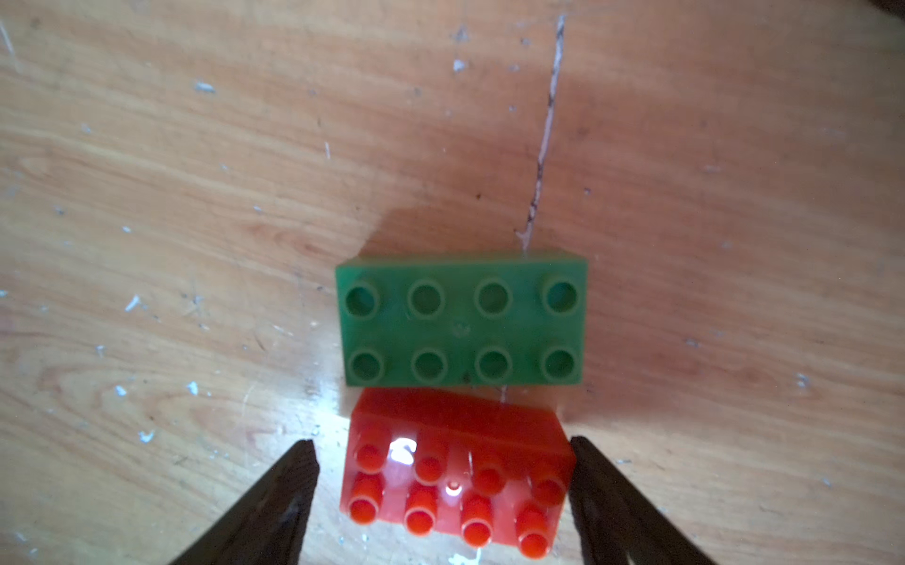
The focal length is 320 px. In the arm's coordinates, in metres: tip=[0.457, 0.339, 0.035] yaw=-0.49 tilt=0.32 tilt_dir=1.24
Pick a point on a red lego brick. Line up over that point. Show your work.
Red lego brick: pixel (460, 465)
Spot straight below the gripper: (446, 457)
Offset right in the picture ≈ 0.004 m
Offset up in the picture ≈ 0.003 m
Picture right, in the arm's axes = (cos(yaw), sin(yaw)) = (cos(-0.49), sin(-0.49)) = (0.882, -0.471)
Picture up, in the arm's axes = (-sin(yaw), cos(yaw)) = (0.471, 0.882)
Move = offset right × picture right + offset up × picture up = 0.004 × (0.882, -0.471) + 0.003 × (0.471, 0.882) = (0.005, 0.001) m
Target = tip + move = (0.457, 0.339) + (0.005, 0.001) = (0.462, 0.340) m
Distance to move = √(0.005² + 0.001²) = 0.005 m
Lined up before moving (within 0.02 m)? 0.005 < 0.02, so yes
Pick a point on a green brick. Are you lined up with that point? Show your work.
Green brick: pixel (441, 320)
Spot straight below the gripper: (446, 457)
Offset right in the picture ≈ -0.001 m
Offset up in the picture ≈ 0.042 m
Picture right, in the arm's axes = (cos(yaw), sin(yaw)) = (cos(-0.49), sin(-0.49)) = (0.882, -0.471)
Picture up, in the arm's axes = (-sin(yaw), cos(yaw)) = (0.471, 0.882)
Move = offset right × picture right + offset up × picture up = -0.001 × (0.882, -0.471) + 0.042 × (0.471, 0.882) = (0.019, 0.038) m
Target = tip + move = (0.457, 0.339) + (0.019, 0.038) = (0.476, 0.377) m
Distance to move = √(0.019² + 0.038²) = 0.042 m
Lined up (within 0.02 m)? 0.042 ≥ 0.02, so no
